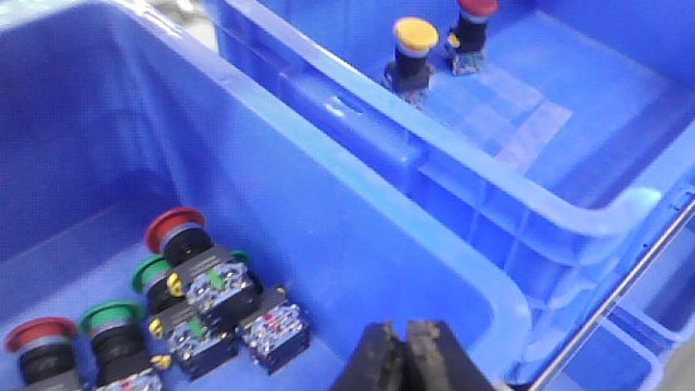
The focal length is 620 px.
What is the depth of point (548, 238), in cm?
30.4
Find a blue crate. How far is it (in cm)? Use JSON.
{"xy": [127, 122], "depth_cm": 42.1}
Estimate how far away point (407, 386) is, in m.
0.111
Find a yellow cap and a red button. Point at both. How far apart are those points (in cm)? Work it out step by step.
Yellow cap: at (415, 34), depth ~ 52.3 cm
Red button: at (475, 0), depth ~ 57.8 cm
Difference in the image plane ~ 7.5 cm
Depth difference = 57.8 - 52.3 = 5.5 cm
Straight-line distance = sqrt(difference in the image plane**2 + depth difference**2) = sqrt(7.5**2 + 5.5**2) = 9.3 cm
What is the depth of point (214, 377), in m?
0.384
